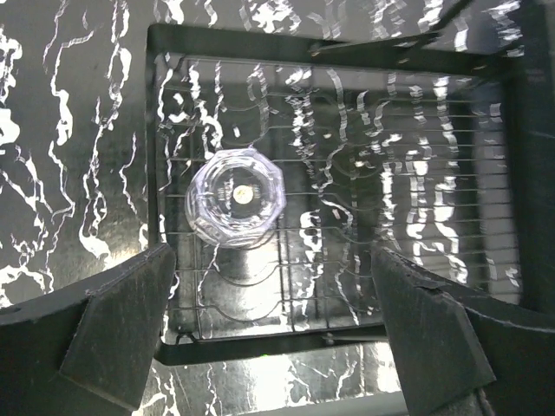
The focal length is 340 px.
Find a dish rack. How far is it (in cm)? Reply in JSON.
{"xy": [382, 132], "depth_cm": 39.8}
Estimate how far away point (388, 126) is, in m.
0.40
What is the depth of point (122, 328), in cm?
9.9
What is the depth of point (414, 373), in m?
0.11
